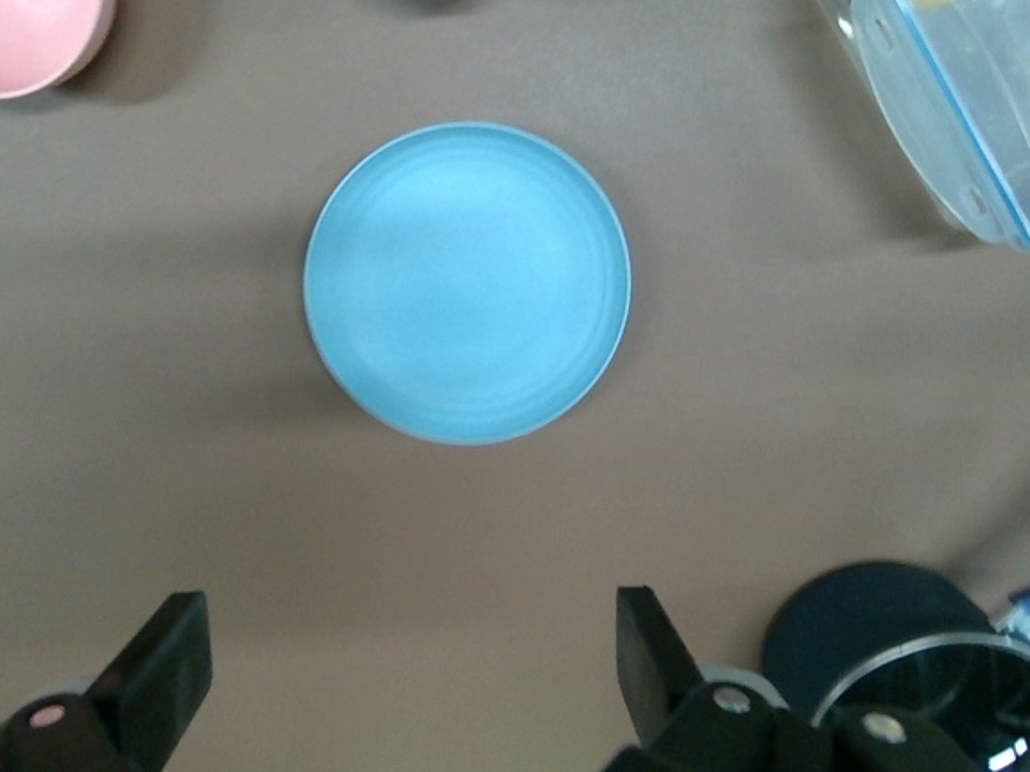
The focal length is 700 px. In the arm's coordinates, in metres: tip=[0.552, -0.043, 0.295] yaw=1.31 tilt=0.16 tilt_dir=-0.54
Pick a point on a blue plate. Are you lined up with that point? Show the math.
Blue plate: at (470, 274)
Going straight down, the gripper lands at: (459, 317)
Offset right in the picture ≈ 0.007 m
Offset up in the picture ≈ 0.028 m
Picture right, in the arm's axes = (cos(yaw), sin(yaw)) = (cos(1.31), sin(1.31)) = (0.258, 0.966)
Picture up, in the arm's axes = (-sin(yaw), cos(yaw)) = (-0.966, 0.258)
Move = offset right × picture right + offset up × picture up = 0.007 × (0.258, 0.966) + 0.028 × (-0.966, 0.258) = (-0.025, 0.014) m
Goal = tip + move = (0.552, -0.043) + (-0.025, 0.014) = (0.527, -0.029) m
Length of the move = √((-0.025)² + 0.014²) = 0.029 m
Lined up (within 0.02 m)? 0.029 ≥ 0.02, so no
